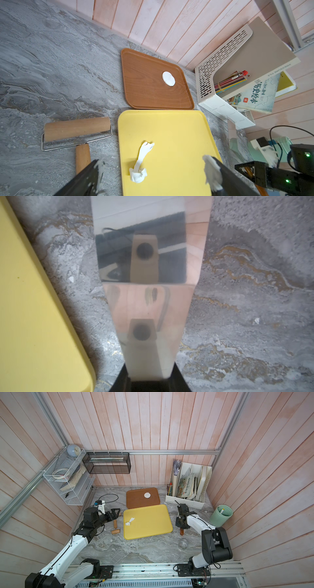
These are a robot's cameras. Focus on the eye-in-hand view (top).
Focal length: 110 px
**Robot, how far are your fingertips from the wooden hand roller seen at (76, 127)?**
0.183 m

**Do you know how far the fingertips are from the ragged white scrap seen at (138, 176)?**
0.159 m

